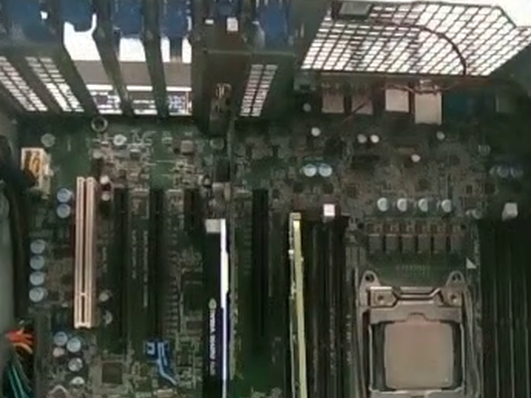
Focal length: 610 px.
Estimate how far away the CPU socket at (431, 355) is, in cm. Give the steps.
Physical size ≈ 7.1 cm
Edges: (360, 355), (473, 355)
Size in pixels = 473 − 360 = 113 px
Distance = focal length × physical size ÷ size in pixels = 610 × 7.1 ÷ 113 = 38.3 cm
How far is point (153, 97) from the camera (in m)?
0.33
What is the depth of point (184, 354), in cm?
36.2
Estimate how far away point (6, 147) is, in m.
0.31
